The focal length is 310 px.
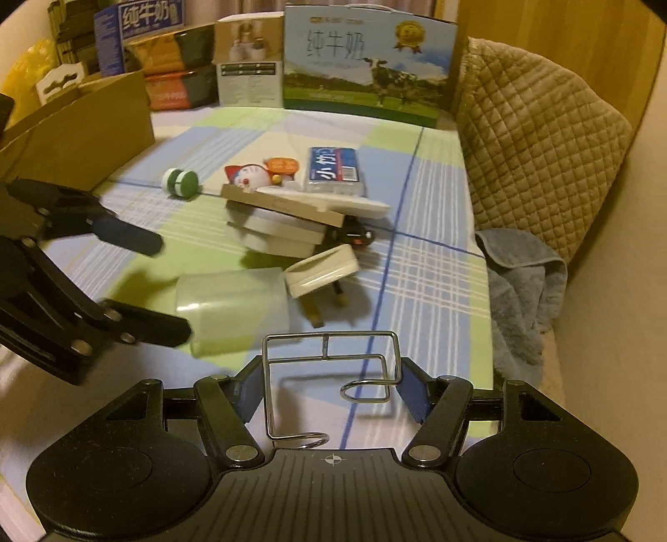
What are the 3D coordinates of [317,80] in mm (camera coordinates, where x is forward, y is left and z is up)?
(438, 27, 347)

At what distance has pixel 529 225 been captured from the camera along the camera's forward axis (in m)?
0.60

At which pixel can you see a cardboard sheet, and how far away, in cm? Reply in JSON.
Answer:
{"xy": [284, 207], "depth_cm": 19.7}

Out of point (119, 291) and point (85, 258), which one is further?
point (85, 258)

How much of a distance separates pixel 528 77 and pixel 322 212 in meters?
0.55

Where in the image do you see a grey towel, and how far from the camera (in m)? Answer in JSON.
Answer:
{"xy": [525, 284], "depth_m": 0.556}

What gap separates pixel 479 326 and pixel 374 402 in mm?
106

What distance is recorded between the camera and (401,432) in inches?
6.63

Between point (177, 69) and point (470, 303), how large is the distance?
613 mm

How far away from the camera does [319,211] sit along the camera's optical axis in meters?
0.21

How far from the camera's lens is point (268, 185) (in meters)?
0.28

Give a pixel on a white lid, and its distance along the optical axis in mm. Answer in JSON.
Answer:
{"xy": [323, 271], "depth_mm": 197}

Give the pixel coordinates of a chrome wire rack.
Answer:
(329,355)

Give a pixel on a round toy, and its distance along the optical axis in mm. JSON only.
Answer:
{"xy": [250, 175], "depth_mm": 267}

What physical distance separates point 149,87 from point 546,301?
0.96m

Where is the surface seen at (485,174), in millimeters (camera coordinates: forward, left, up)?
(558, -312, 233)

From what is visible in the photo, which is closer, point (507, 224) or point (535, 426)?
point (535, 426)

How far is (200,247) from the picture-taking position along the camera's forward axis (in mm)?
258

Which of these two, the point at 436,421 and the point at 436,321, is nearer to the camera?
the point at 436,421

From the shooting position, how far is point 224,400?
79 millimetres

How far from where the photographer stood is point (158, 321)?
13.7cm

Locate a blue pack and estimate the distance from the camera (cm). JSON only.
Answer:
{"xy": [334, 167], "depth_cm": 29.6}

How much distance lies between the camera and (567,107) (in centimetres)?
41.0
